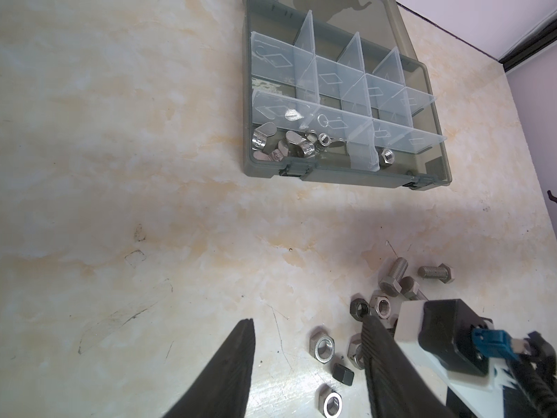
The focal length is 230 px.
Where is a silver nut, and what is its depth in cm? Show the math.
Position in the image: (322, 344)
Endpoints: (310, 338), (332, 355)
Size in pixels = sqrt((332 - 310)**2 + (355 - 338)**2) = 28 px
Real size ~ 2.9 cm
Distance from the camera = focal length * real size / size in pixels = 230 * 2.9 / 28 = 23.8 cm
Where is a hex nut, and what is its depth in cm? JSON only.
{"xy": [355, 353], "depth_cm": 25.4}
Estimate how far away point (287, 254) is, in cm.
26.0
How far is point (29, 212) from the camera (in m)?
0.179
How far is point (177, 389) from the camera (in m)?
0.192
